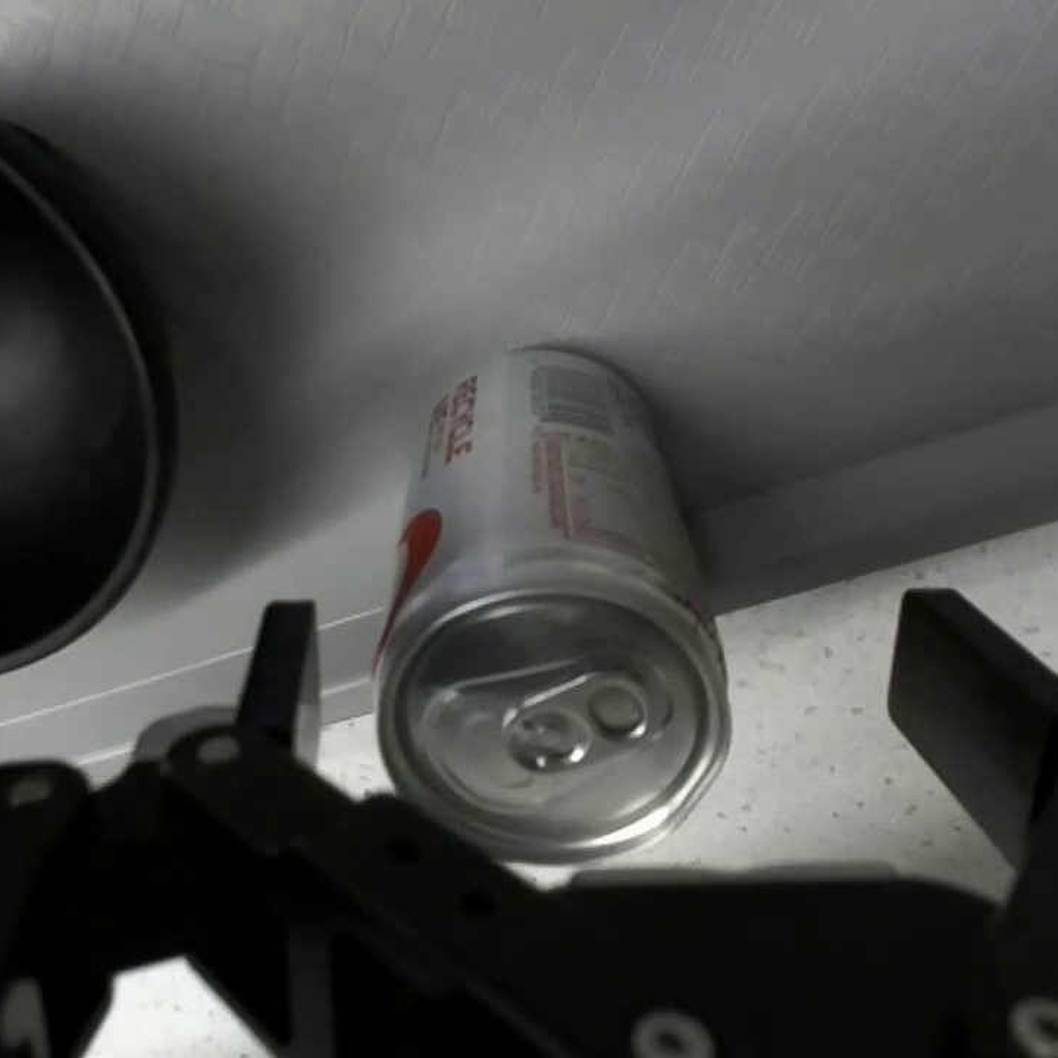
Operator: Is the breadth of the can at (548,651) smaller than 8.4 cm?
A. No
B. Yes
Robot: B
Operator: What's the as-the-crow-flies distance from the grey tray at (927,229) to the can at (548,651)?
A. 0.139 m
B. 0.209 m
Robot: A
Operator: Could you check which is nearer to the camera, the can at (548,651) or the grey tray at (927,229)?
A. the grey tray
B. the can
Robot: B
